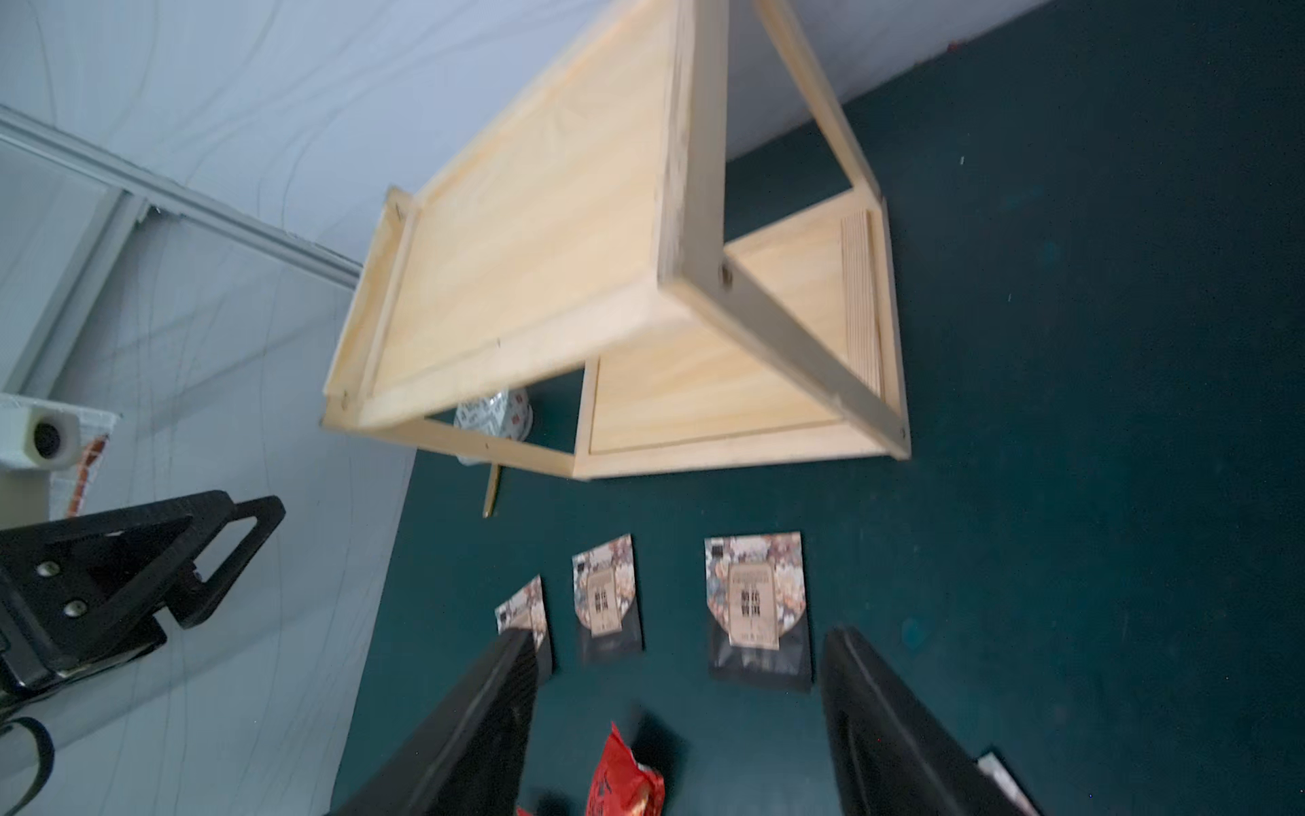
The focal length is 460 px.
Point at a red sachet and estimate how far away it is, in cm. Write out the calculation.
Pixel: (627, 789)
Edge pixels: (596, 769), (663, 783)
Apparent span = √((663 - 596)² + (783 - 769)²) = 68 px
True span ≈ 5.0 cm
Depth = focal length × true span / apparent span = 460 × 5.0 / 68 = 33.8 cm
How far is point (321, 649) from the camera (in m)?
0.663
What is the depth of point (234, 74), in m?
0.445
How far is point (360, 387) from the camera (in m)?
0.312
